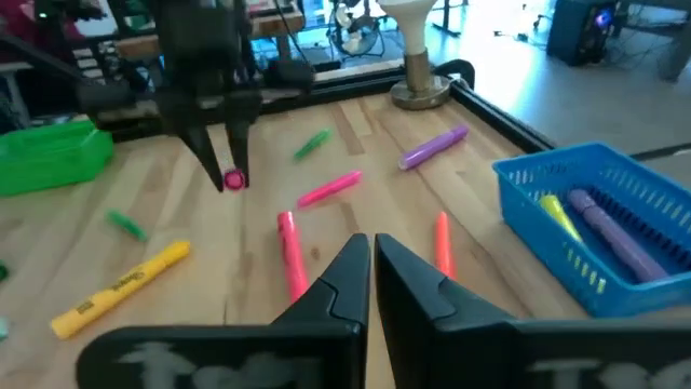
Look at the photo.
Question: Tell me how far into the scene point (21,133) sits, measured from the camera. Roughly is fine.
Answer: Approximately 538 millimetres

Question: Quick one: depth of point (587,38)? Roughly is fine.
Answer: Approximately 2707 millimetres

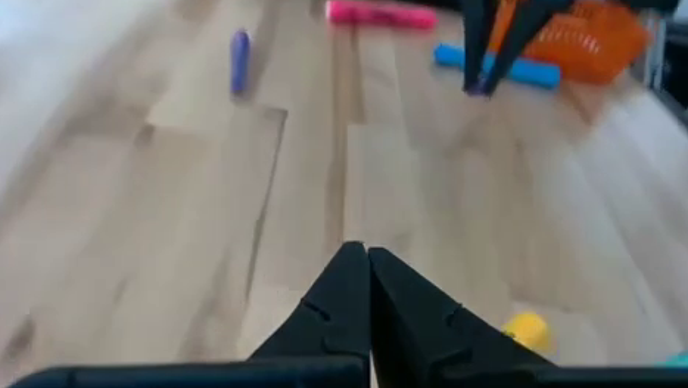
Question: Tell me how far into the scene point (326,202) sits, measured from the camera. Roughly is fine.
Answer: Approximately 270 millimetres

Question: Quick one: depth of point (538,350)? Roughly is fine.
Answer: Approximately 216 millimetres

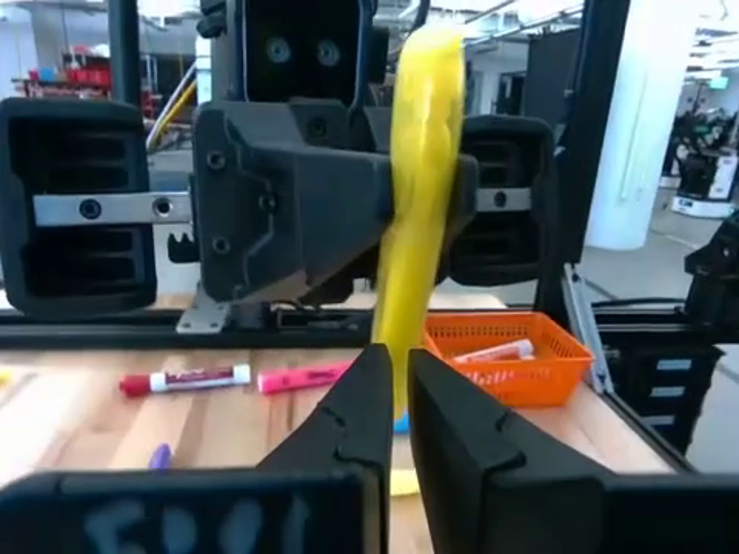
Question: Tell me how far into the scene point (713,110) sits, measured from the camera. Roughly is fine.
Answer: Approximately 4611 millimetres

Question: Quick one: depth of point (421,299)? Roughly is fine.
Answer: Approximately 102 millimetres

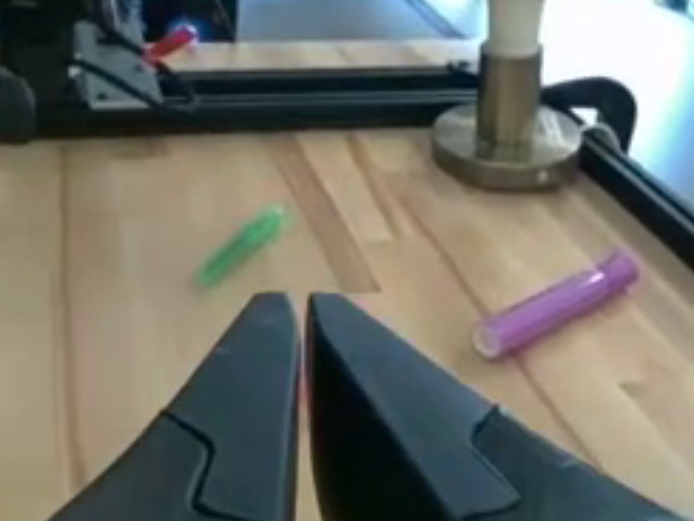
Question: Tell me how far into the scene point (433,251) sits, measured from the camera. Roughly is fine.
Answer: Approximately 539 millimetres

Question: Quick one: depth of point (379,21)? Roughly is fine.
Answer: Approximately 3234 millimetres

